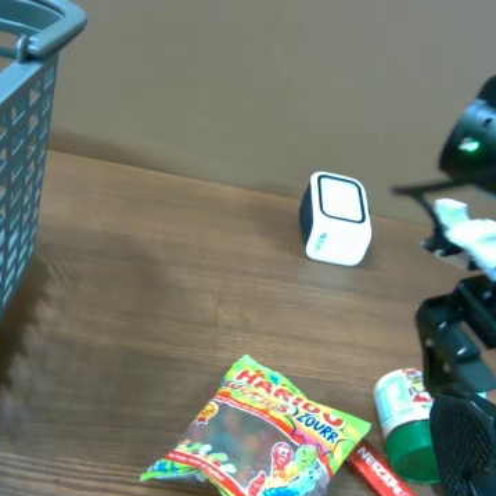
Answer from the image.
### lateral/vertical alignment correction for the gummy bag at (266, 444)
About 4.6 centimeters to the right and 23.0 centimeters down.

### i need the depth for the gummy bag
Its depth is about 36.5 centimeters.

